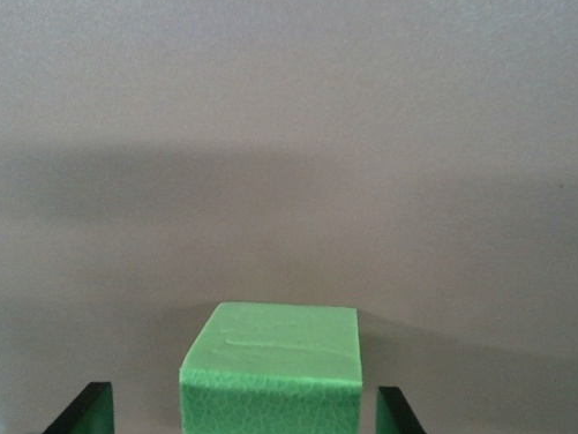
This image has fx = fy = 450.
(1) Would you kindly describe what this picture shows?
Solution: A green block sits on a plain greyish surface at the bottom of the view, with the dark tips of two gripper fingers on either side of it.
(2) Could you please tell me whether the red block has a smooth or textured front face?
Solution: The block is actually green rather than red, and its front face has a crackled texture.
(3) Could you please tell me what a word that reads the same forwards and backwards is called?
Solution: Such a word is called a palindrome.
(4) How far is the small matte green foam cube at pixel x=272, y=405 from me, looking through this camera?
Solution: 0.137 metres.
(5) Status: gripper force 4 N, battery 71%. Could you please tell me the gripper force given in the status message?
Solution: The status message gives a gripper force of 4 N.
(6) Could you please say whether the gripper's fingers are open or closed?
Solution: The gripper's fingers are open, with a gap between them.
